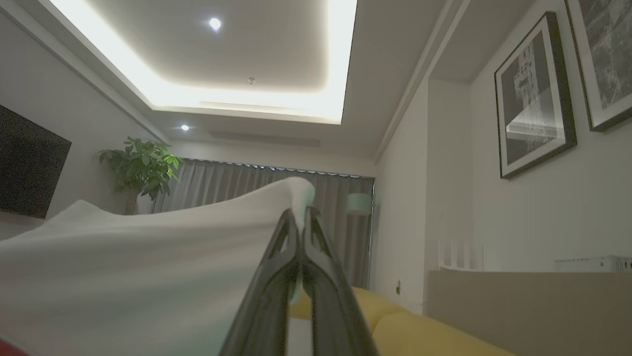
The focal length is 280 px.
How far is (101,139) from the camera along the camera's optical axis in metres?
2.704

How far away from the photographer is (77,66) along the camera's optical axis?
237.1 cm

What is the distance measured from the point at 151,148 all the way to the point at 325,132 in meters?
1.962

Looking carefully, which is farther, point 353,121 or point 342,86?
point 353,121

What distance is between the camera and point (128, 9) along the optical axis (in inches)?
81.36

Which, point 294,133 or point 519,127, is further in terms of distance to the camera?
point 294,133

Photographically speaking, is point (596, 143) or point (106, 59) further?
point (106, 59)

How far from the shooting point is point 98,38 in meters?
2.326

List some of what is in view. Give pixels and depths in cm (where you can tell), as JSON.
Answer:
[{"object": "yellow sofa", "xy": [434, 342], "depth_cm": 72.3}, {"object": "garment", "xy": [133, 272]}]

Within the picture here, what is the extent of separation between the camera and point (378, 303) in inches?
58.86

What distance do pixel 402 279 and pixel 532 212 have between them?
3.196 feet

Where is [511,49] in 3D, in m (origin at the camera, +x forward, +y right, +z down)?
(1.491, 0.996, -0.658)

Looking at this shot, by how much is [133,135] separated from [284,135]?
176.9 cm

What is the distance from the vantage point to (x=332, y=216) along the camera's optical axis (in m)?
3.491

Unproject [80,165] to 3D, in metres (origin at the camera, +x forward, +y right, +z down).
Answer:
(2.477, -2.227, -0.121)

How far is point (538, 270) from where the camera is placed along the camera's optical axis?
1.072 metres

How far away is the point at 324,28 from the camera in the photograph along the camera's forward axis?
6.833 feet

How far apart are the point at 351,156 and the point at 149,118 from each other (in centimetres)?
257.6
